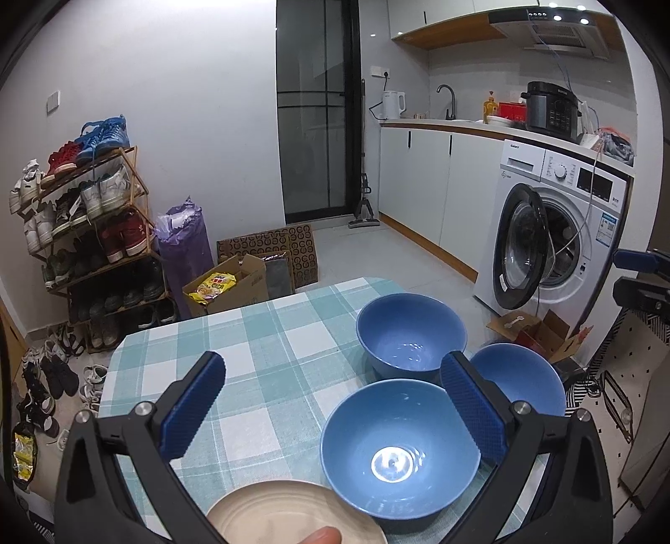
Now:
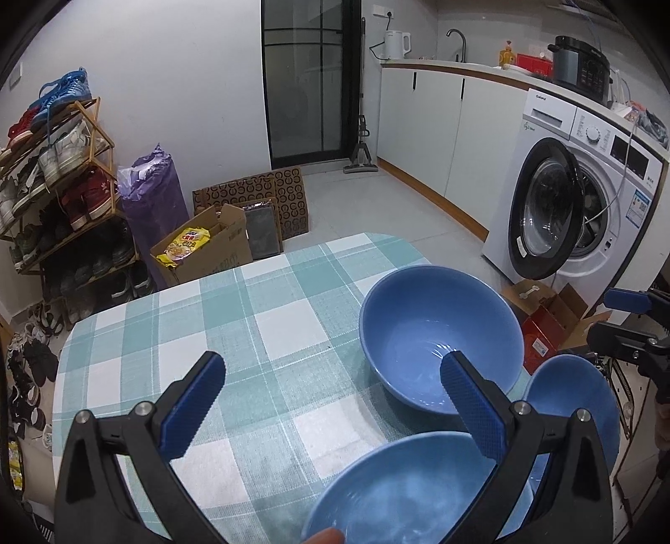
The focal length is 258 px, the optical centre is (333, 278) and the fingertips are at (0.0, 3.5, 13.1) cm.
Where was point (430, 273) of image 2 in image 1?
[404, 297]
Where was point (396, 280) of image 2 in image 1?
[379, 303]
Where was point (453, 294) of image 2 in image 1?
[421, 312]
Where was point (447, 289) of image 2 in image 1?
[418, 310]
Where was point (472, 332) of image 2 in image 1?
[443, 344]
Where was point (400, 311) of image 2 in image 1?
[386, 324]
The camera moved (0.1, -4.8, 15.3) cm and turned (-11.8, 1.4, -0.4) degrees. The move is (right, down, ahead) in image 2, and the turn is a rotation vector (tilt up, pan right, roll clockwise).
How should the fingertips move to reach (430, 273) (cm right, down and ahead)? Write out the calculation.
Same point in image 1: (404, 297)
Lens distortion: too large to triangulate
Estimated depth: about 27.9 cm
Right of the camera: about 11.1 cm
Down from the camera: about -0.6 cm
From the fingertips = (right, down, depth) - fingertips = (11.1, -0.6, 27.9) - (0.0, 3.5, 13.1) = (11.1, -4.1, 14.8) cm
Between the fingers? no
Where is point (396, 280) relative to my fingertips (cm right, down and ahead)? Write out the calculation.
Same point in image 1: (379, 303)
Lens distortion: small
With the camera's turn undone = (379, 303) rotated by (11.8, -1.4, 0.4) degrees = (373, 250)
Shift in y = 250 - 280 = -30 px
Pixels from centre = 250 - 278 = -28 px
Depth = (focal length * move down - pixels from centre * move ahead) / shift = (258 * (-4.8) - (-28) * 15.3) / (-30) = (-1238.4 - (-428.4)) / (-30) = -810 / (-30) = 27.0 cm
Right of the camera: about 6.8 cm
Down from the camera: about 0.3 cm
From the fingertips = (right, down, depth) - fingertips = (6.8, 0.3, 27.0) - (0.0, 3.5, 13.1) = (6.8, -3.2, 13.9) cm
Between the fingers? no
